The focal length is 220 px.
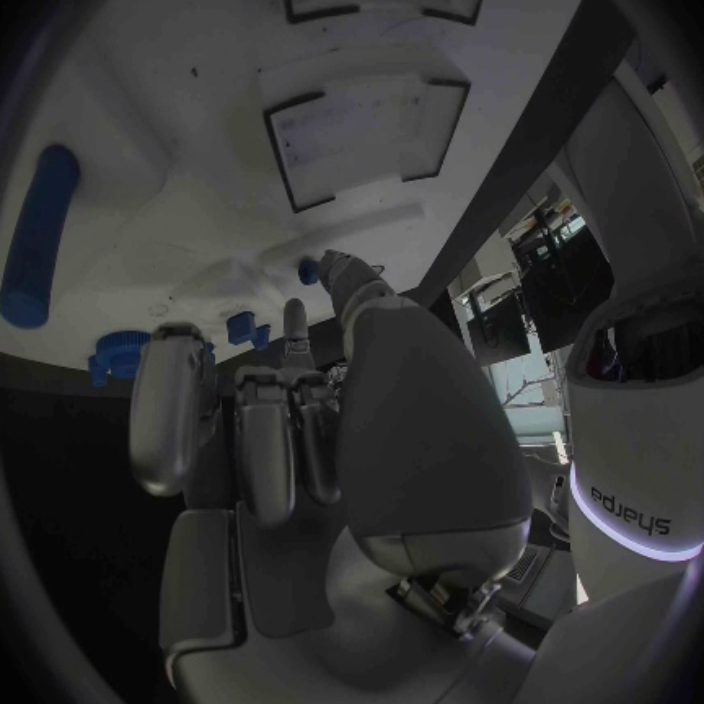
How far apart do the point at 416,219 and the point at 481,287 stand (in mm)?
1682

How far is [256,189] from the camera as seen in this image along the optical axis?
8.3 cm

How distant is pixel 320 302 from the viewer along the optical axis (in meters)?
0.218

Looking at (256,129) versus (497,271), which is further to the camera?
(497,271)

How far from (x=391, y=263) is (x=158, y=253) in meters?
0.175

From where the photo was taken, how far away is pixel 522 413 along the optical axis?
2412 mm

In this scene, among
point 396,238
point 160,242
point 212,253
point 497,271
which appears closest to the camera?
point 160,242

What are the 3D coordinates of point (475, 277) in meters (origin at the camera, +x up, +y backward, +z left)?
(0.384, -1.271, -0.806)

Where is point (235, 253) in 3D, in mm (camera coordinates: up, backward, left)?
(47, -114, 69)

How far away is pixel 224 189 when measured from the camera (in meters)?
0.075

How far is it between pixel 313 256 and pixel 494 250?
156.0 centimetres

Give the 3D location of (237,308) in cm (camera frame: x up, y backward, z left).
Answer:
(2.7, -15.6, 9.0)

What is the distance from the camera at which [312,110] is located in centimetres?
4.7

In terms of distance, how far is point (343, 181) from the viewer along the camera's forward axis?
0.076 m

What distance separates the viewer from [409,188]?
11.4cm

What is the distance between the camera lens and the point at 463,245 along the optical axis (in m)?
0.222

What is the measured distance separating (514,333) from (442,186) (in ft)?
5.081

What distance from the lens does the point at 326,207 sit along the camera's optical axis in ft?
0.365

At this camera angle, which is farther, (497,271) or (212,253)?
(497,271)

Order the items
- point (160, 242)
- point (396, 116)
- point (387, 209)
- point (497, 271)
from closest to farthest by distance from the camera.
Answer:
point (396, 116) < point (160, 242) < point (387, 209) < point (497, 271)

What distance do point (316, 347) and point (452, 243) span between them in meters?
0.281

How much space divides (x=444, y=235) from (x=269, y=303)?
0.163 m

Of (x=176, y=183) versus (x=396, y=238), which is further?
(x=396, y=238)
